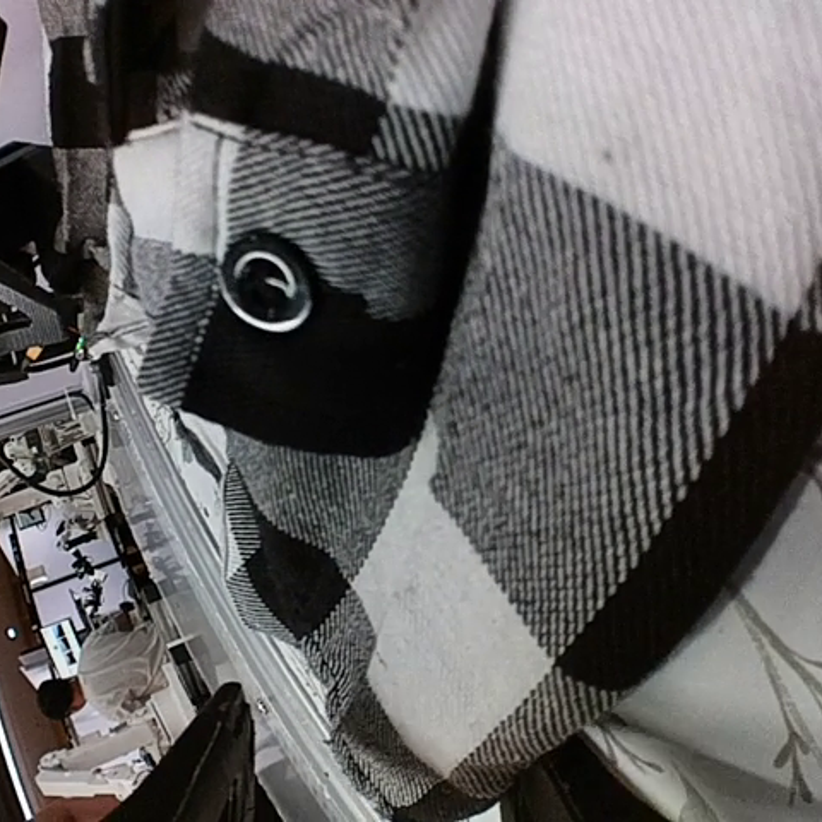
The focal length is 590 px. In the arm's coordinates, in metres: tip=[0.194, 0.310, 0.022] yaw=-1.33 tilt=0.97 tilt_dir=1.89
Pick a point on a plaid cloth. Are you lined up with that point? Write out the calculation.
Plaid cloth: at (601, 232)
Spot straight below the gripper: (375, 706)
Gap right in the image ≈ 0.022 m
Gap up in the image ≈ 0.083 m
Image right, in the arm's axes = (cos(yaw), sin(yaw)) = (cos(-1.33), sin(-1.33)) = (0.238, -0.971)
Image up, in the arm's axes = (-sin(yaw), cos(yaw)) = (0.971, 0.238)
Move = gap right × image right + gap up × image up = 0.022 × (0.238, -0.971) + 0.083 × (0.971, 0.238) = (0.086, -0.002) m
New position = tip + move = (0.194, 0.310) + (0.086, -0.002) = (0.280, 0.308) m
Distance to move = √(0.086² + (-0.002)²) = 0.086 m
Lined up (within 0.02 m)? 0.086 ≥ 0.02, so no
